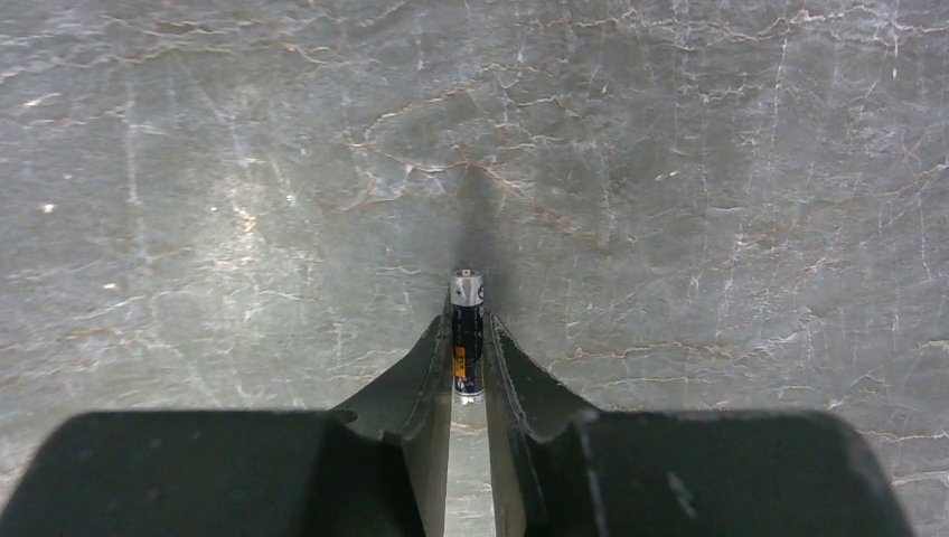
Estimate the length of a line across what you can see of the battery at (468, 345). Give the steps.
Actual size ≈ 4.4 cm
Edge pixels: (466, 269), (470, 403)
Size in pixels = √((470 − 466)² + (403 − 269)²) = 134 px
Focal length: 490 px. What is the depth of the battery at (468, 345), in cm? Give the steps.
Distance from the camera = focal length × actual size ÷ size in pixels = 490 × 4.4 ÷ 134 = 16.1 cm
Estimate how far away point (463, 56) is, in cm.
13.2
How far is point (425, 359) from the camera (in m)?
0.104
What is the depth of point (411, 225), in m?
0.145
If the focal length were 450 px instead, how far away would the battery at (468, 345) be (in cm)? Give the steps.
Distance from the camera = focal length × actual size ÷ size in pixels = 450 × 4.4 ÷ 134 = 14.8 cm
